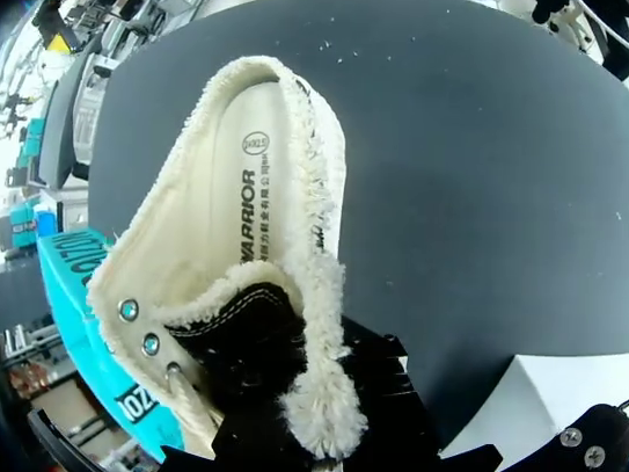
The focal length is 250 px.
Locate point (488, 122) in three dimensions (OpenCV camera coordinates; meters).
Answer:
(0.151, -0.098, 0.157)

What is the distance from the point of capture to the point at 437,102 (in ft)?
0.556

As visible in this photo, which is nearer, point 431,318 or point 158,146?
point 431,318

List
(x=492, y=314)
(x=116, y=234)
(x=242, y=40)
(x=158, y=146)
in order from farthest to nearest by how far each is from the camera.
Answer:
(x=116, y=234), (x=158, y=146), (x=242, y=40), (x=492, y=314)

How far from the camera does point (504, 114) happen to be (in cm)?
15.0

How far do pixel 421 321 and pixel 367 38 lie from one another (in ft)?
0.909

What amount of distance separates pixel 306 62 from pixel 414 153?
13.9 cm

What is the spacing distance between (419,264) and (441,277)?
2.4 cm

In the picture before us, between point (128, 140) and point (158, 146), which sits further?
point (128, 140)

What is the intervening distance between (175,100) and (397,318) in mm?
377

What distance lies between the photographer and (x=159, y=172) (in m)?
0.279

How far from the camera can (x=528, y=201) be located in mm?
155

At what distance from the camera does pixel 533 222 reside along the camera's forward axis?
0.156 m

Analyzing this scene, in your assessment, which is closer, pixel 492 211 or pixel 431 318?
pixel 492 211

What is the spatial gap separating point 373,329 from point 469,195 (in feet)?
0.497

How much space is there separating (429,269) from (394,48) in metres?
0.209

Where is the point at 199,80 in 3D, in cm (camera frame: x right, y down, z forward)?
(-14.9, -19.5, 24.1)

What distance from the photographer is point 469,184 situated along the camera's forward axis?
173mm

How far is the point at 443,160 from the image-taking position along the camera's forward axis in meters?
0.177

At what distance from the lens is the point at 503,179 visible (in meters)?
0.161

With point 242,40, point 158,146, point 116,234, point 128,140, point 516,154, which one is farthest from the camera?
point 116,234

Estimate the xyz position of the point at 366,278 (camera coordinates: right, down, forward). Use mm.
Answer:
(47, 39, 215)

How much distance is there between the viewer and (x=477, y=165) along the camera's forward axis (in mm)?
168
